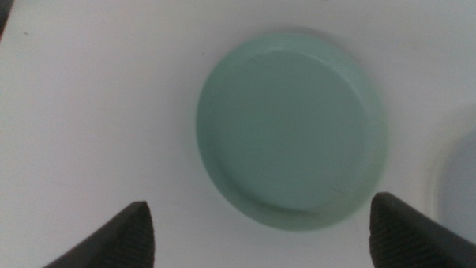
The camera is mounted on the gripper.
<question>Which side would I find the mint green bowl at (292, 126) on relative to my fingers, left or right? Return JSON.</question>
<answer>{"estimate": "right"}</answer>
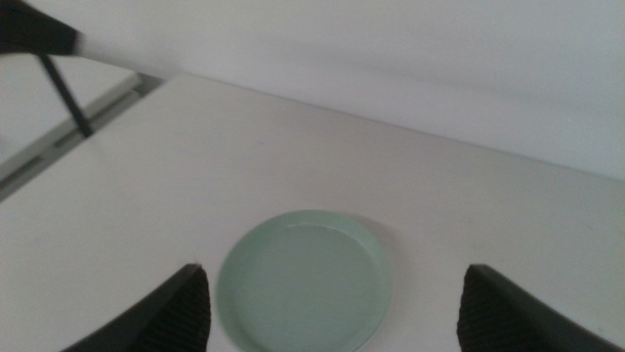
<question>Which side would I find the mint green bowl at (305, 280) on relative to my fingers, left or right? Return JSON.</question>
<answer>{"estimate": "left"}</answer>
